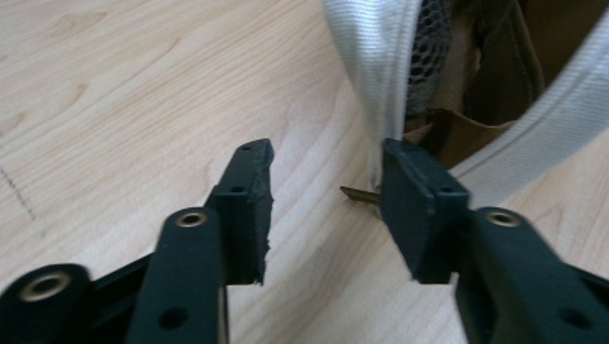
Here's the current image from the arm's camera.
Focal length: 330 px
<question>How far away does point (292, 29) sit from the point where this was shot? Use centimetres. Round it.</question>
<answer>Approximately 23 centimetres</answer>
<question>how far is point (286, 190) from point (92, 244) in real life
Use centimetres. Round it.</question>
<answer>Approximately 8 centimetres</answer>
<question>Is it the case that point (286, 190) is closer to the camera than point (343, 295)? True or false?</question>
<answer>False</answer>
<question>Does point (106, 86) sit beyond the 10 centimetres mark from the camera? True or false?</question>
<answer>True</answer>
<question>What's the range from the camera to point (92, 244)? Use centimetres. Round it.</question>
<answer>Approximately 13 centimetres</answer>
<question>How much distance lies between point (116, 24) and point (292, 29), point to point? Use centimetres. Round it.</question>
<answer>Approximately 12 centimetres</answer>
